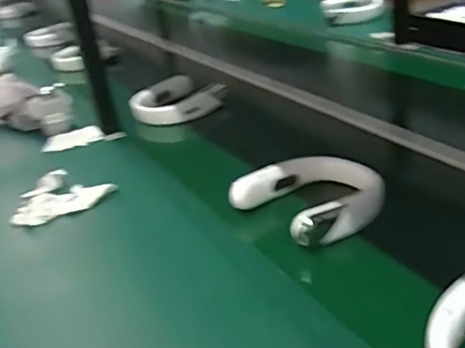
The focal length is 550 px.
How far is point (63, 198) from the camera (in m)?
0.976
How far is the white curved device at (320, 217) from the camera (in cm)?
85.5
